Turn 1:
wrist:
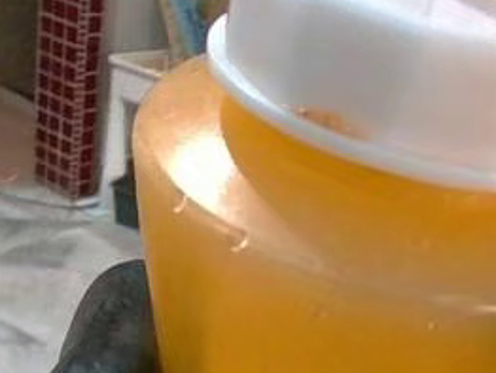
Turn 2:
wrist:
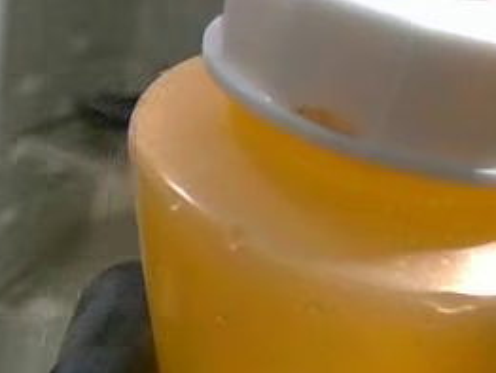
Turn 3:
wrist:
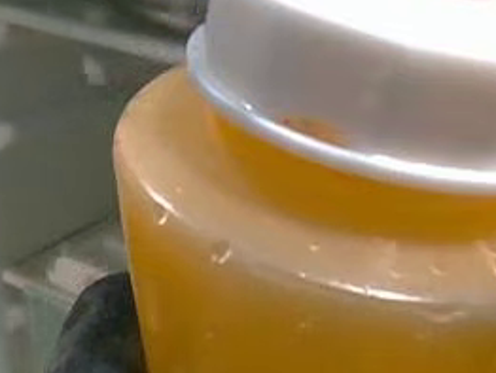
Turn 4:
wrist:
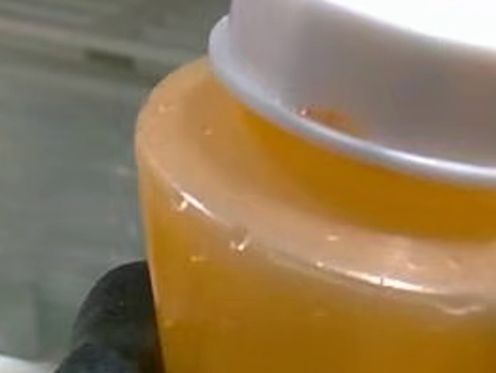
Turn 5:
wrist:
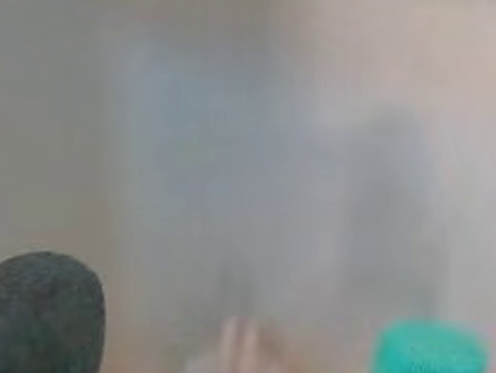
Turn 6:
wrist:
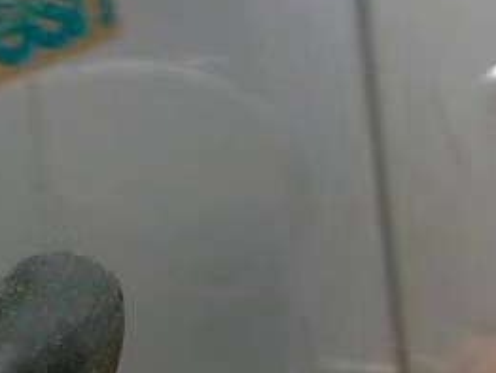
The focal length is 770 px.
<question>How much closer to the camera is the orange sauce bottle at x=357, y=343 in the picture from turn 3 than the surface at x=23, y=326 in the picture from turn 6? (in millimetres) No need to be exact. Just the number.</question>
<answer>24</answer>
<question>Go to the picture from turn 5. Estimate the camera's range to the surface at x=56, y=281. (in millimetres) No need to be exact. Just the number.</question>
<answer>92</answer>
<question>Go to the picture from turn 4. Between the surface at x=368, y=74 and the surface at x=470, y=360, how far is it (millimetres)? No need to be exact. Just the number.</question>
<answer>24</answer>
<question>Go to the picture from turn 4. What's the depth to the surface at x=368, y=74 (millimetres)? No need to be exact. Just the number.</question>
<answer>58</answer>
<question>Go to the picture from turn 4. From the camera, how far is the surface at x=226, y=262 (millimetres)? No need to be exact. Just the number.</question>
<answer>59</answer>
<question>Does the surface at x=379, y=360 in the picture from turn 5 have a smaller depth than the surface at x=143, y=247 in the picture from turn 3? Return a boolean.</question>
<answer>False</answer>
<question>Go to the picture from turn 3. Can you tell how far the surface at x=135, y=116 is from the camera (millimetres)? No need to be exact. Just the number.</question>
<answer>71</answer>
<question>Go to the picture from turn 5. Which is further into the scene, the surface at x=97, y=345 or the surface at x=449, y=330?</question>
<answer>surface at x=449, y=330</answer>
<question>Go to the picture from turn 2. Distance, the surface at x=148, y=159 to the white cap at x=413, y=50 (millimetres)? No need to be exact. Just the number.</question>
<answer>23</answer>
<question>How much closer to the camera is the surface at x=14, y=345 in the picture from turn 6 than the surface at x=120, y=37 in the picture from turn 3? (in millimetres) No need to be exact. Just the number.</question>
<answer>341</answer>
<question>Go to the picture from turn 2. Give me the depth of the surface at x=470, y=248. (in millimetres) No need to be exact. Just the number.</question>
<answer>60</answer>
